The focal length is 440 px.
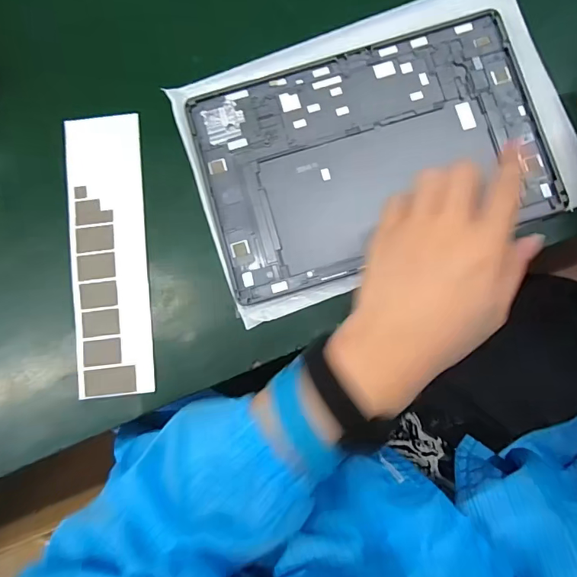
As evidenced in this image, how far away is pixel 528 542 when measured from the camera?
0.203 meters

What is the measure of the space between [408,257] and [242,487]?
0.504 feet

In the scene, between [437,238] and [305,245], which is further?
[305,245]

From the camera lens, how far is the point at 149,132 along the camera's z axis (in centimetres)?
35.0

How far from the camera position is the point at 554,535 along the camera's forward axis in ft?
0.650

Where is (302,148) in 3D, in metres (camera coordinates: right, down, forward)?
(0.012, -0.110, 0.332)

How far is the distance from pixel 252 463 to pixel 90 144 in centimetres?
27.6

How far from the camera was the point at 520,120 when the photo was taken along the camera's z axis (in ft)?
1.016

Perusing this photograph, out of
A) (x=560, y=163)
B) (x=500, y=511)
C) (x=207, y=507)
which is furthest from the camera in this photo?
(x=560, y=163)

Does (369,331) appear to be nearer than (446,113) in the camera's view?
Yes

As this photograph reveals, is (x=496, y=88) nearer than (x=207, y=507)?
No

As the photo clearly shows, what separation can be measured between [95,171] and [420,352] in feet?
0.935

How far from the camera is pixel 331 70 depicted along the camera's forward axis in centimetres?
32.9

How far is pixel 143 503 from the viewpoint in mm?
259

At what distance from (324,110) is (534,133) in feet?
0.532

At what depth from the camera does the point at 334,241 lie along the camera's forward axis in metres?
0.328

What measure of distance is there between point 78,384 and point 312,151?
25.1 cm

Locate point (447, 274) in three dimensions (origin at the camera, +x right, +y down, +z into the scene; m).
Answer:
(0.089, -0.009, 0.234)

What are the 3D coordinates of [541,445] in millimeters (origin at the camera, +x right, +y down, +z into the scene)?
(246, 150, 413)

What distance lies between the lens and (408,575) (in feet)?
0.764

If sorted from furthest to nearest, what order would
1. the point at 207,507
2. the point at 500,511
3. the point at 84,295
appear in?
the point at 84,295
the point at 207,507
the point at 500,511

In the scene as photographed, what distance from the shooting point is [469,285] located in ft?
0.766
